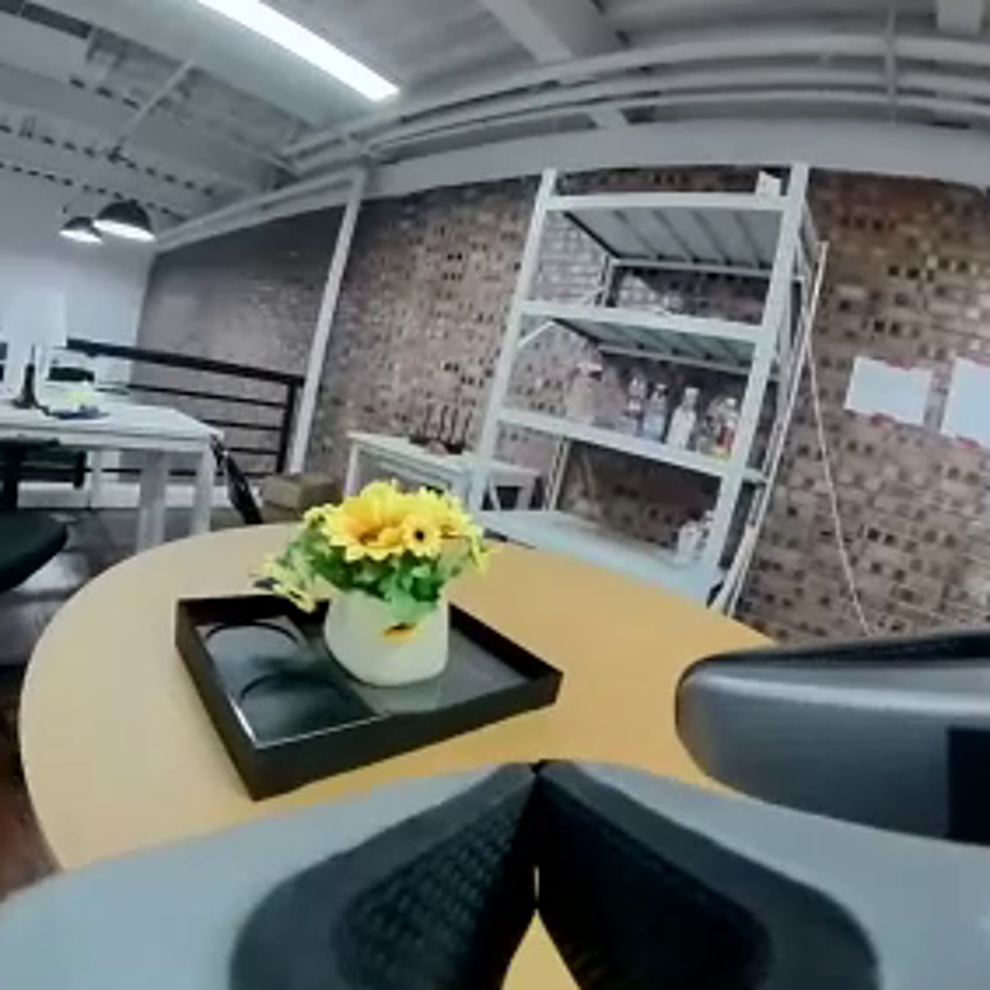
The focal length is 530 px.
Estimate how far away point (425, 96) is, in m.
2.500
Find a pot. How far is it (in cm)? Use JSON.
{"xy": [386, 641], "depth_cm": 45.3}
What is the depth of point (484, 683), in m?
0.511
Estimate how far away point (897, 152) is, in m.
1.695
